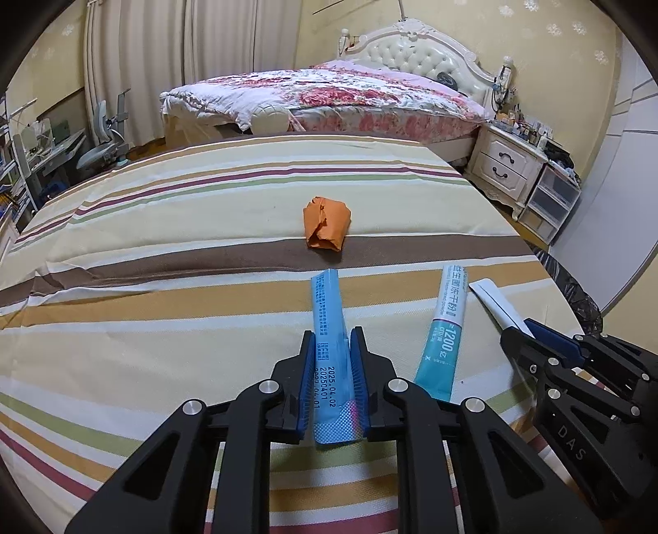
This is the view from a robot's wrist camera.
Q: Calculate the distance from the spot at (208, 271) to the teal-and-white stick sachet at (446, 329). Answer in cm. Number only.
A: 15.2
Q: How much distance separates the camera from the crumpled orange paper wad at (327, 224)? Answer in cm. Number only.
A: 17.4
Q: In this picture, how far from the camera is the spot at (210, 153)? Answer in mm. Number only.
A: 289
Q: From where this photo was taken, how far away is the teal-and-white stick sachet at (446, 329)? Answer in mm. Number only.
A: 131
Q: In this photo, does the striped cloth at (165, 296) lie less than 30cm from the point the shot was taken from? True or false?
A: true
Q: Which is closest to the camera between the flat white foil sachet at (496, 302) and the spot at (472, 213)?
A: flat white foil sachet at (496, 302)
